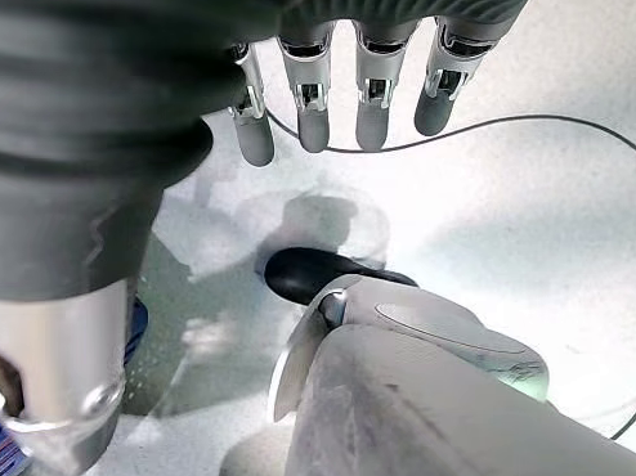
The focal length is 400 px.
If I'm looking through this camera, how far away is the spot at pixel (x=196, y=459)?
Options: 101.1 in | 46.6 in | 21.5 in | 9.9 in
Answer: 21.5 in
Distance from camera: which is greater, the spot at pixel (x=305, y=229) or the spot at pixel (x=549, y=417)?
Options: the spot at pixel (x=549, y=417) | the spot at pixel (x=305, y=229)
Answer: the spot at pixel (x=305, y=229)
What distance is the spot at pixel (x=567, y=144) from the camera at?
Options: 20.6 in | 37.7 in
Answer: 20.6 in
Give the depth of the spot at pixel (x=156, y=463) relative to the camera.
Options: 9.8 in | 14.5 in | 21.5 in
Answer: 21.5 in
